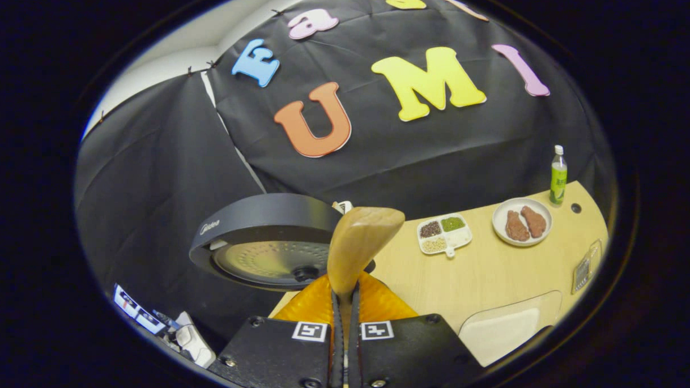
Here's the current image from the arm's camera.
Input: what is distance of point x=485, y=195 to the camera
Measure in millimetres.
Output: around 550 millimetres
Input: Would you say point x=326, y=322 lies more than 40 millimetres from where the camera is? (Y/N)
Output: Y
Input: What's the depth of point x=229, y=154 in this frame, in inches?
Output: around 27.3 inches
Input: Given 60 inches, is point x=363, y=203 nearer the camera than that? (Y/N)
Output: Y
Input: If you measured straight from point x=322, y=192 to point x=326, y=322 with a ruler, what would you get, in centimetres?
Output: around 68.7 centimetres
